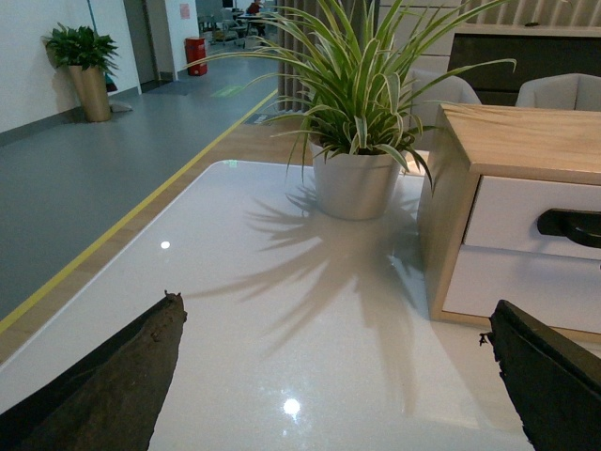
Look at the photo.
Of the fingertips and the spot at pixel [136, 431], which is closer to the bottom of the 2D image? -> The spot at pixel [136, 431].
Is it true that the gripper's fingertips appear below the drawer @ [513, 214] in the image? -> Yes.
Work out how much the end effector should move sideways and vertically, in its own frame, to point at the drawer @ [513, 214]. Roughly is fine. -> Right: 204 mm, down: 102 mm.
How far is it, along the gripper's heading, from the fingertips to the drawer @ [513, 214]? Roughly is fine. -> 251 mm.
